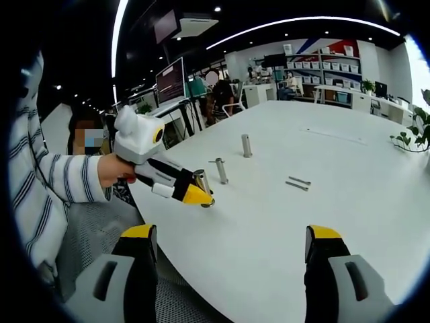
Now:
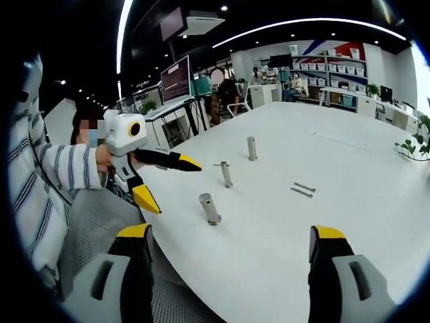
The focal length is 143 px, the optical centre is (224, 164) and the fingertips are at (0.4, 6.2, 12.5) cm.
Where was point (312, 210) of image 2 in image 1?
[307, 203]
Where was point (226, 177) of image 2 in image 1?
[222, 174]
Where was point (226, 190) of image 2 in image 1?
[222, 186]
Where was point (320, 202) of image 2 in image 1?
[315, 195]
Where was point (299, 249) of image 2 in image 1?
[295, 244]
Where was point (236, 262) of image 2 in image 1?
[234, 257]
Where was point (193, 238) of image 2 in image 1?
[192, 235]
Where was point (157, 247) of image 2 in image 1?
[158, 247]
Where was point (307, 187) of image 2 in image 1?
[302, 180]
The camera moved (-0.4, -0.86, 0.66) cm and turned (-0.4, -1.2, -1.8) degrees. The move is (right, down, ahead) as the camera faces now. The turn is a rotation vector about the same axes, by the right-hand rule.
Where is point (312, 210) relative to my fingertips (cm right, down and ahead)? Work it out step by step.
Match in image 1: (307, 203)
Lens distortion: too large to triangulate
Estimated depth ≈ 21.4 cm
Right of the camera ≈ 16.0 cm
Down from the camera ≈ 8.3 cm
Offset = (right, down, depth) - fingertips = (16.0, 8.3, 21.4) - (0.4, 6.2, 12.5) = (15.6, 2.1, 8.9) cm
Would the fingertips close on that exact spot? no
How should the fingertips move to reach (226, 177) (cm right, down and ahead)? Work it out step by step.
Match in image 1: (222, 174)
Lens distortion: small
Without the rotation = (222, 174) rotated by (0.4, 1.2, 1.8) degrees = (225, 173)
Shift in y = 173 - 177 = -4 px, too small to triangulate
Estimated depth ≈ 30.6 cm
Right of the camera ≈ 0.6 cm
Down from the camera ≈ 2.9 cm
Offset = (right, down, depth) - fingertips = (0.6, 2.9, 30.6) - (0.4, 6.2, 12.5) = (0.2, -3.3, 18.1) cm
Would the fingertips close on that exact spot? no
